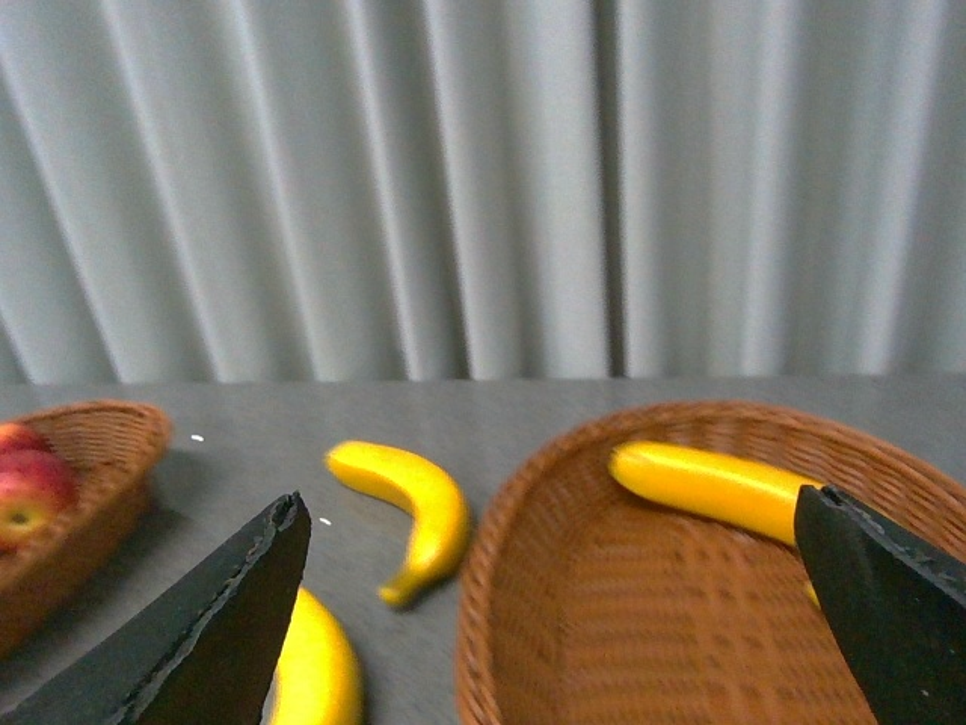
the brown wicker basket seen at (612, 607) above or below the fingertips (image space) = below
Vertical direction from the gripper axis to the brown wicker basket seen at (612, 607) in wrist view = down
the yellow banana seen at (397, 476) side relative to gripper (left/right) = left
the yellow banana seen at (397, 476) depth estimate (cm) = 43.9
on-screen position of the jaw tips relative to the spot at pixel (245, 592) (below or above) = above
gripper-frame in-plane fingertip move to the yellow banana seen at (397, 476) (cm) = 7.2 left / 21.7 down
